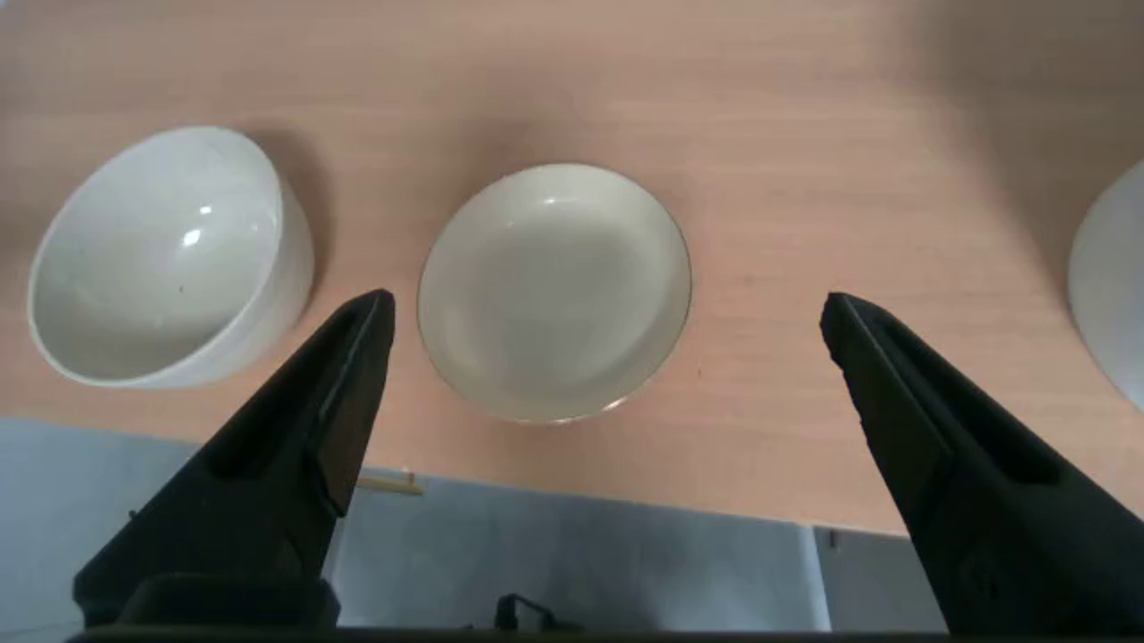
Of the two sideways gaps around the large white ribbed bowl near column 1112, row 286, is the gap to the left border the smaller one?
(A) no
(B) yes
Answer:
(A) no
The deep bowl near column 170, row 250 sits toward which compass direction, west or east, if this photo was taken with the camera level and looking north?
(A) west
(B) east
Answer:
(A) west
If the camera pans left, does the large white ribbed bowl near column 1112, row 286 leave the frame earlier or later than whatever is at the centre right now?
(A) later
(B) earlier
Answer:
(B) earlier
